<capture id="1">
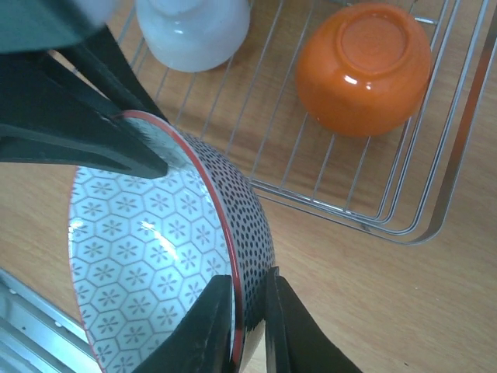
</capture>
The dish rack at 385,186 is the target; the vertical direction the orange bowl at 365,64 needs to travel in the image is down.
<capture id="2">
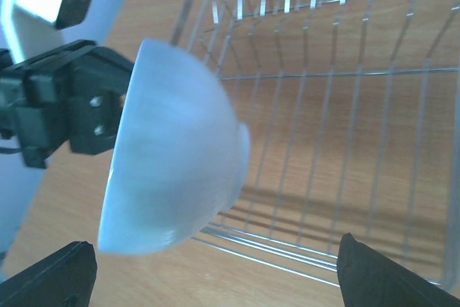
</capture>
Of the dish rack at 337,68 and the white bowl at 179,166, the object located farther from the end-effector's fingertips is the dish rack.
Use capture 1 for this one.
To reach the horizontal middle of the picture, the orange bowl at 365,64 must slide left.
